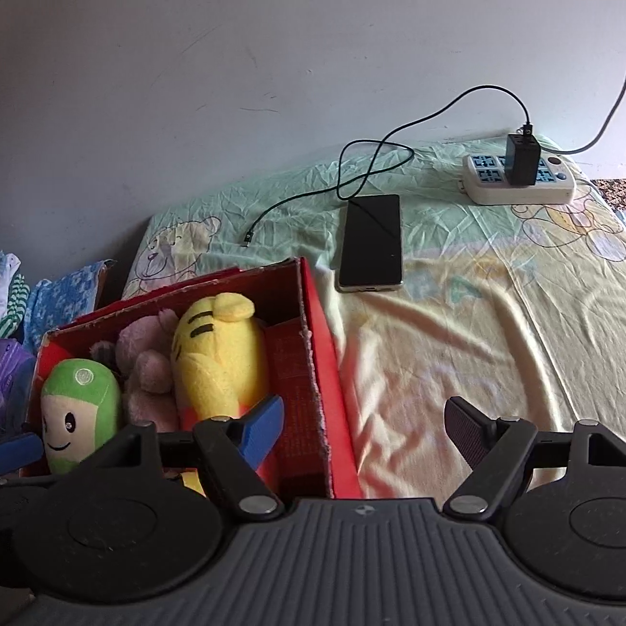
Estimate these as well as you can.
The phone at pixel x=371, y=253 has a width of 72mm.
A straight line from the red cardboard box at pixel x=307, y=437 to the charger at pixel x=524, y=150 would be 409mm long.
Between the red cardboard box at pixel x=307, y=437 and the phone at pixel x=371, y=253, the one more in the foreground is the red cardboard box.
